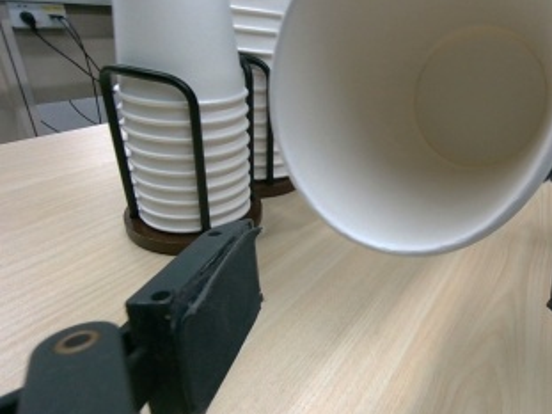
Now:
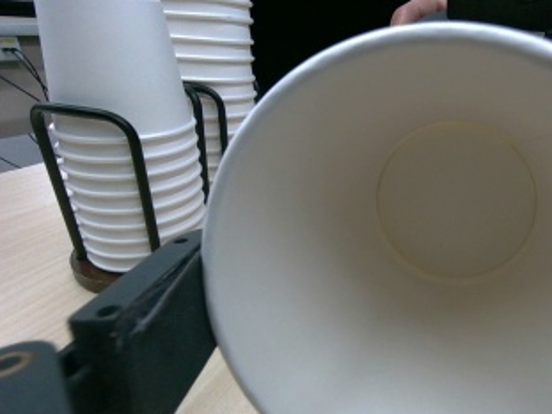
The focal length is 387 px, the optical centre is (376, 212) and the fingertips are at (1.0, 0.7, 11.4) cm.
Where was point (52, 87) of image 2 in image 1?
[121, 50]
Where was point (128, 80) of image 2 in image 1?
[191, 47]
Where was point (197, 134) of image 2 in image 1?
[248, 104]
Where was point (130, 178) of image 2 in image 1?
[187, 142]
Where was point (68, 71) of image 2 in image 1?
[136, 35]
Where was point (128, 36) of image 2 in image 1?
[194, 4]
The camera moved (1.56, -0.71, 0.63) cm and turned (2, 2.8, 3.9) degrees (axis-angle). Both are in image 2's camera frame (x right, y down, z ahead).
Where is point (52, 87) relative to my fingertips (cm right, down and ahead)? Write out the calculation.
Same point in image 1: (121, 50)
Lens distortion: small
Without the rotation = (121, 50) rotated by (-2, -2.8, -3.9) degrees = (86, 79)
Disparity in x = 86 - 52 = 34 px
Pixels from centre = 86 - 376 = -290 px
Depth = (focal length · move right - pixels from centre · move ahead) / disparity = (387 · 1.56 - (-290) · 0.63) / 34 = (603.72 - (-182.7)) / 34 = 786.42 / 34 = 23.1 cm
Right of the camera ≈ -19.6 cm
Down from the camera ≈ -7.5 cm
From the fingertips = (right, down, depth) - fingertips = (-19.6, -7.5, 23.1) - (1.0, 0.7, 11.4) = (-20.6, -8.2, 11.7) cm
Would the fingertips close on that exact spot? no
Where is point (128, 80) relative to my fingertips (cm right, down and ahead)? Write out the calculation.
Same point in image 1: (191, 47)
Lens distortion: small
Without the rotation = (191, 47) rotated by (-2, -2.8, -3.9) degrees = (159, 72)
Disparity in x = 159 - 128 = 31 px
Pixels from centre = 159 - 376 = -217 px
Depth = (focal length · move right - pixels from centre · move ahead) / disparity = (387 · 1.56 - (-217) · 0.63) / 31 = (603.72 - (-136.71)) / 31 = 740.43 / 31 = 23.9 cm
Right of the camera ≈ -15.5 cm
Down from the camera ≈ -8.2 cm
From the fingertips = (right, down, depth) - fingertips = (-15.5, -8.2, 23.9) - (1.0, 0.7, 11.4) = (-16.5, -8.9, 12.5) cm
Would the fingertips close on that exact spot? no
